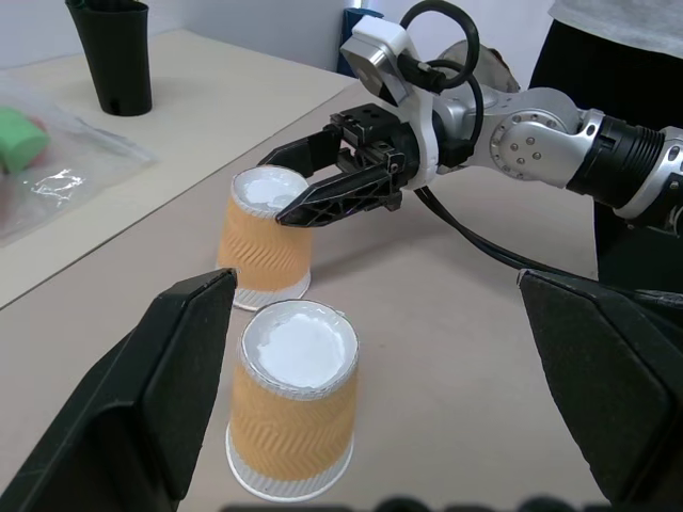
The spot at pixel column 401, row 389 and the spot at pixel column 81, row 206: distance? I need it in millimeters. approx 320 millimeters
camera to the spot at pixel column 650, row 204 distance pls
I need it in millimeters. Depth: 283 millimeters.
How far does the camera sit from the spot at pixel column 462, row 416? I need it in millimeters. Around 259 millimeters.
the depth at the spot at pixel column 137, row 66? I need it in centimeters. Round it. I'd say 51 centimeters.
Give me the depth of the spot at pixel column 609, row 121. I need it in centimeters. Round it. Roughly 29 centimeters.
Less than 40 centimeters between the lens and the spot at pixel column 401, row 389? Yes
